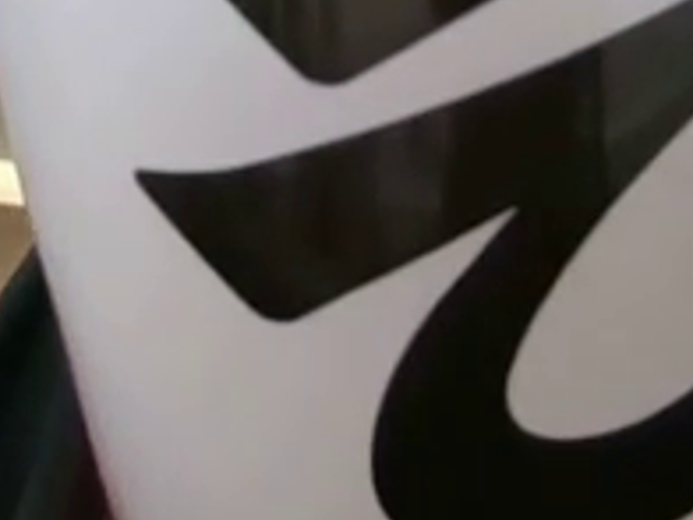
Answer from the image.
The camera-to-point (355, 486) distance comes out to 2.8 inches.
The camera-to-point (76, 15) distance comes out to 2.5 inches.
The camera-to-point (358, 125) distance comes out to 2.3 inches.
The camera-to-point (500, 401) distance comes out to 2.6 inches.
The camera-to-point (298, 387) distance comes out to 2.7 inches.
